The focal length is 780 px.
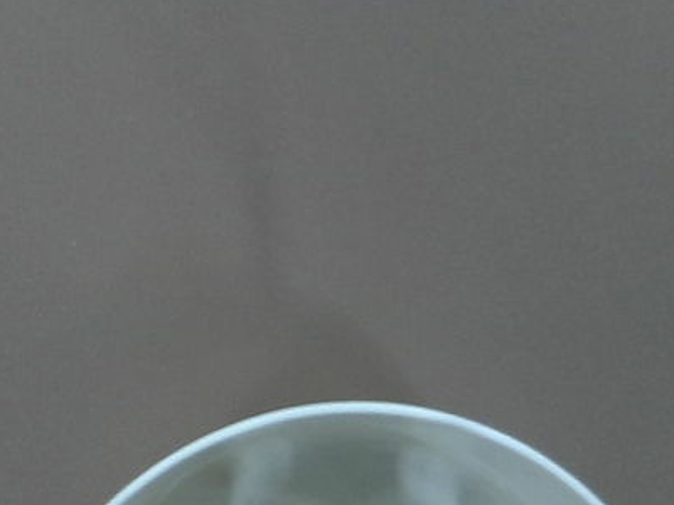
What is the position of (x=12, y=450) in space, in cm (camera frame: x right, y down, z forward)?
(-7.2, 4.4, 17.0)

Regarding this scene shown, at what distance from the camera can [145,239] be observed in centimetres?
17.5

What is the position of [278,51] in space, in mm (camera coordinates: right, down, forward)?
(-13, -46, 179)

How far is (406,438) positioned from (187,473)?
0.149 feet

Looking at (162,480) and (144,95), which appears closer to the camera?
(162,480)

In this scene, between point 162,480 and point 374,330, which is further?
point 374,330

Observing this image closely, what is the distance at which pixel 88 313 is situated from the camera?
17.3 centimetres

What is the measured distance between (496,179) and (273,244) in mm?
54

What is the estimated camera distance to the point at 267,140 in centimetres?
17.8

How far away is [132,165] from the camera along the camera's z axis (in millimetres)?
175

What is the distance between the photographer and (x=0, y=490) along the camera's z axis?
170 millimetres

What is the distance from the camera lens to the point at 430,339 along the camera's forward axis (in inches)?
7.11

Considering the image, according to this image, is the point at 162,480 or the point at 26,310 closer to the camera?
the point at 162,480

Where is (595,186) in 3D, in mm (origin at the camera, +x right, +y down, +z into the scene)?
(60, -15, 186)

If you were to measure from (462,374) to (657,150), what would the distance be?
7.0 cm

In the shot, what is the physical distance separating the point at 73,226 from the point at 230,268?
0.120ft

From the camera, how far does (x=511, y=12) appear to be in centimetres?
18.5

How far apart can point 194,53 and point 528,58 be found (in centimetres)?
7.7

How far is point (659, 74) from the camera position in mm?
188

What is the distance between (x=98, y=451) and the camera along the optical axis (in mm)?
172

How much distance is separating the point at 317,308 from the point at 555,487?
6.2cm
